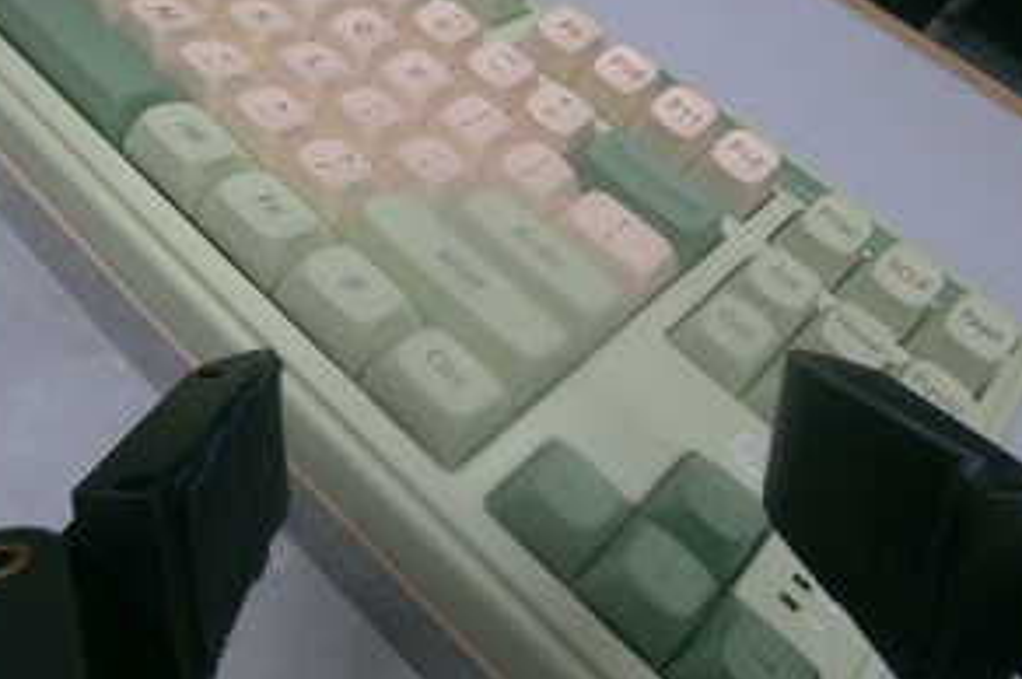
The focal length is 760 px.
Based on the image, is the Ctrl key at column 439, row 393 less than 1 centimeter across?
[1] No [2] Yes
[1] No
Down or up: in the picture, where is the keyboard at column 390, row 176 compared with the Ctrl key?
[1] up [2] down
[1] up
